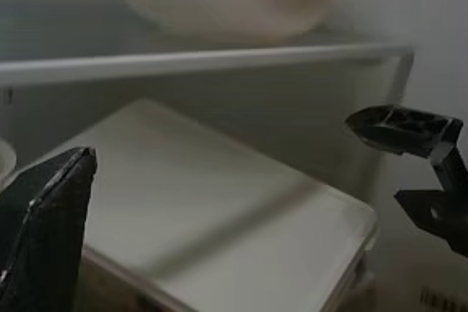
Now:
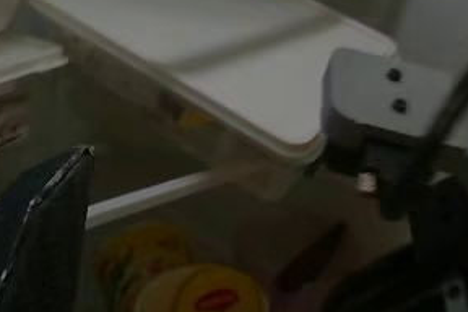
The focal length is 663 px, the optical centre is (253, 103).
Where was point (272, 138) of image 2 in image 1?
out of view
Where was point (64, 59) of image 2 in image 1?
hidden
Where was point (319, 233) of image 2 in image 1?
out of view
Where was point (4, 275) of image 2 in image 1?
on the gripper
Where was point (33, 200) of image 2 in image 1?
on the gripper
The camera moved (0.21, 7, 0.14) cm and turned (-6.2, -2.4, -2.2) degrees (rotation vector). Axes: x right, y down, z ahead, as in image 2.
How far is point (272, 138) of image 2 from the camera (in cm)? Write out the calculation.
Same point in image 1: out of view, so can't triangulate
Depth by eye: about 33.4 cm
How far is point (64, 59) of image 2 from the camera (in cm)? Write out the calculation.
Same point in image 1: hidden, so can't triangulate
Depth by eye: about 39.6 cm
